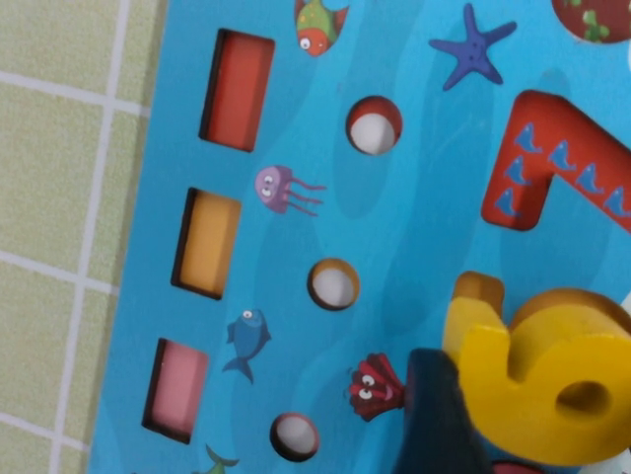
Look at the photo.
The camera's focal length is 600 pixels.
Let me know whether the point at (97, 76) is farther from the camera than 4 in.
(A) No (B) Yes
B
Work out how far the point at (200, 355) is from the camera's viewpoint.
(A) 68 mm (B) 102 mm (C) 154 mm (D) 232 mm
C
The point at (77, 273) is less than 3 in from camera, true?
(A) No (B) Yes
A
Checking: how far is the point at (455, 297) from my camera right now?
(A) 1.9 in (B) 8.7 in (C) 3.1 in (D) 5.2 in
D
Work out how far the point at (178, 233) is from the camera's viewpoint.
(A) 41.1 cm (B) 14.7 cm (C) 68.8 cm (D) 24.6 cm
B
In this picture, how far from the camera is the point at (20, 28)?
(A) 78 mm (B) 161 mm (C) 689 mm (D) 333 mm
B
